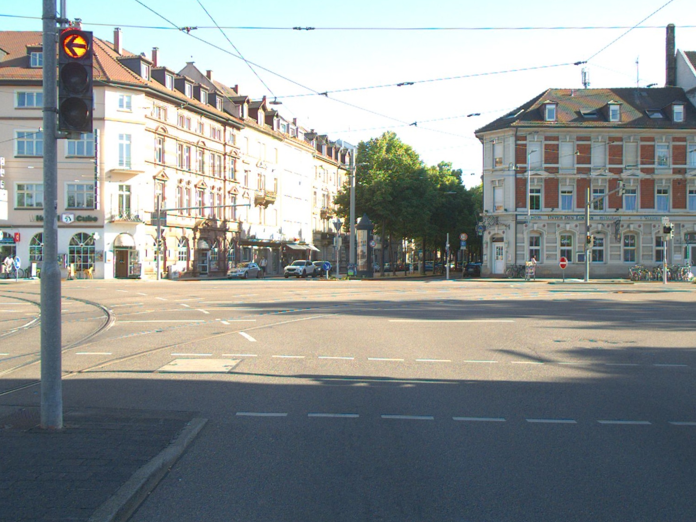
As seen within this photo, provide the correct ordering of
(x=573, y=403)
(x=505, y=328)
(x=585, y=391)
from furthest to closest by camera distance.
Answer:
(x=505, y=328) → (x=585, y=391) → (x=573, y=403)

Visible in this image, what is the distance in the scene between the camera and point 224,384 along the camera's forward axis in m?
8.32

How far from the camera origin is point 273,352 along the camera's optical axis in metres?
11.1

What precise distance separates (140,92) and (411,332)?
49.7 meters

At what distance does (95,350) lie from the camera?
1109cm

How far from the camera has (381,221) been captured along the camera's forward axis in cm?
7480

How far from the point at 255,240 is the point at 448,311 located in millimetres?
59903

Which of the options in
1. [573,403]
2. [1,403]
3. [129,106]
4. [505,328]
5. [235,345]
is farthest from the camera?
[129,106]

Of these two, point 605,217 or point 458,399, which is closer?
point 458,399

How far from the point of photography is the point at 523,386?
8.74 m

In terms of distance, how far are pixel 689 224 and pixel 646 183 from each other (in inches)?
178

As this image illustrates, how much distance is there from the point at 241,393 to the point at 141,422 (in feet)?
5.30

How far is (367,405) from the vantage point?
295 inches

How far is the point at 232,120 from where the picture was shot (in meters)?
74.1

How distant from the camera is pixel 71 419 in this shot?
21.1ft

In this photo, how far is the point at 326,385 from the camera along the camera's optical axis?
8.46m

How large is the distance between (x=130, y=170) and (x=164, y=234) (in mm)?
6377

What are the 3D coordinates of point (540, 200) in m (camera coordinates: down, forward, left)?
(-4.48, 57.82, -14.97)

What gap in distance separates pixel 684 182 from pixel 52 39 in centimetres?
5899

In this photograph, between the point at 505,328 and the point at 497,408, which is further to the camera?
the point at 505,328

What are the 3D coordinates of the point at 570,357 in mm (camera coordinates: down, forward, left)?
(1392, 11269, -3381)

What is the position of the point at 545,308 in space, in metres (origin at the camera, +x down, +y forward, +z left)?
(1.26, 20.58, -5.47)

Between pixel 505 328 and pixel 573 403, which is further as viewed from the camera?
pixel 505 328
